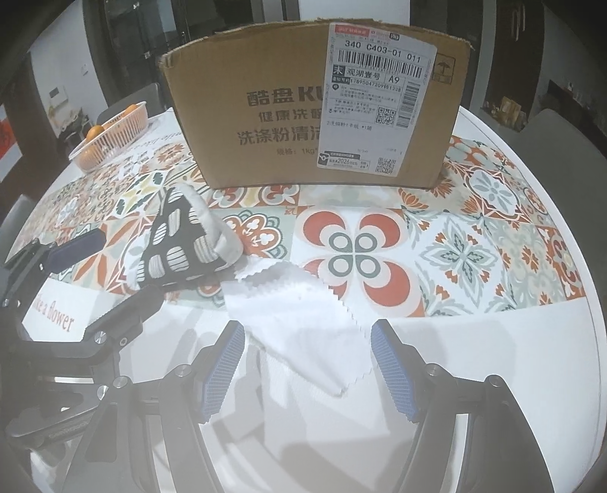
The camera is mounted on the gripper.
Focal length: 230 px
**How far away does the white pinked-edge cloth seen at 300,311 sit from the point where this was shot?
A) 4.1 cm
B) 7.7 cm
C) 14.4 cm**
C) 14.4 cm

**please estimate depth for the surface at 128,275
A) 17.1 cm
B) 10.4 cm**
A) 17.1 cm

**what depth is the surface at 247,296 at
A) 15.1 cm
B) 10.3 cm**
A) 15.1 cm

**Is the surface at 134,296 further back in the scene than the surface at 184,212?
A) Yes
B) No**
B) No

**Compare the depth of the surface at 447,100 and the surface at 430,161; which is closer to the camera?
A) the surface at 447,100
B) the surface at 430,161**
A) the surface at 447,100

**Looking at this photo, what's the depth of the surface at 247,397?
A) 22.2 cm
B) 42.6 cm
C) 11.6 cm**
C) 11.6 cm

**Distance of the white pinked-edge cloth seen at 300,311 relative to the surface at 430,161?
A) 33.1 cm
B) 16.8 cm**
B) 16.8 cm

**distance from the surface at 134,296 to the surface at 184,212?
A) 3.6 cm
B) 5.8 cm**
B) 5.8 cm

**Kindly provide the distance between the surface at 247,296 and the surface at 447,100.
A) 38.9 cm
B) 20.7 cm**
B) 20.7 cm

